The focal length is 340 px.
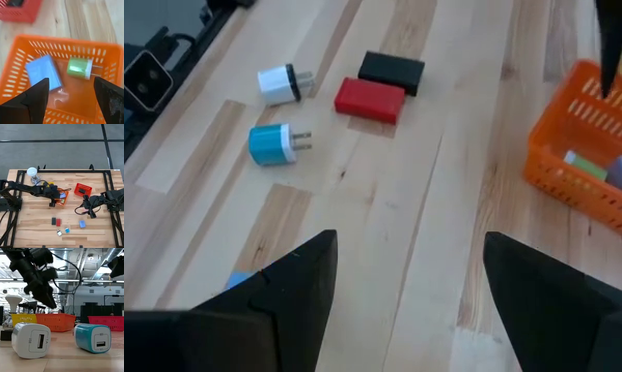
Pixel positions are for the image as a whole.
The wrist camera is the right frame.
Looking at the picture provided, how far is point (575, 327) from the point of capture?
62 millimetres

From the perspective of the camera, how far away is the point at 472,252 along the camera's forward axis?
0.270m

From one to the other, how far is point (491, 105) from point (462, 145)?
0.196ft

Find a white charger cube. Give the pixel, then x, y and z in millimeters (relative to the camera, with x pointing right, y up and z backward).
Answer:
[277,84], at (-90, 96, -321)

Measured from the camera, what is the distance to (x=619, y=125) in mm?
303

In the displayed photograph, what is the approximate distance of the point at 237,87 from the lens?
35.5cm

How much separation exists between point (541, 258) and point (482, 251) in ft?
0.644

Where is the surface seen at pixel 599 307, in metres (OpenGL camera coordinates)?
(0.041, -0.022, -0.059)

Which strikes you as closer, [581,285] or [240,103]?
[581,285]

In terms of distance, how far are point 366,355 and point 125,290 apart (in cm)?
19.3

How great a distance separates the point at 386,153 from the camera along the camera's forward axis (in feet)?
1.031

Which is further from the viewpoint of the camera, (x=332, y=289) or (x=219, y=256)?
(x=219, y=256)

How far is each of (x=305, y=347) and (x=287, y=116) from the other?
289 millimetres

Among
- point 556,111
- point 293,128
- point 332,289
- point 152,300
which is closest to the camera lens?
point 332,289

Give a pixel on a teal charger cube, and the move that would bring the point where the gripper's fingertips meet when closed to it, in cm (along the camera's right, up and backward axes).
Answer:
[270, 143], offset (-9.9, 5.5, -18.0)

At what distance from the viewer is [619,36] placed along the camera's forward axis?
0.214 meters

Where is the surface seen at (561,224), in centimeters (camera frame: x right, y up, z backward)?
(15.9, -3.2, -27.9)

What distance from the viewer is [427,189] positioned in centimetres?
29.7

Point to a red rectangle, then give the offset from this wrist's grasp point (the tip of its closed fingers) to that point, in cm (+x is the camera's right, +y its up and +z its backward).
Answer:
(370,101), offset (-1.5, 10.1, -21.3)

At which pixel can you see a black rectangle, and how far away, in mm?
(392,70), 340 mm

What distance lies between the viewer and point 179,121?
1.101 ft
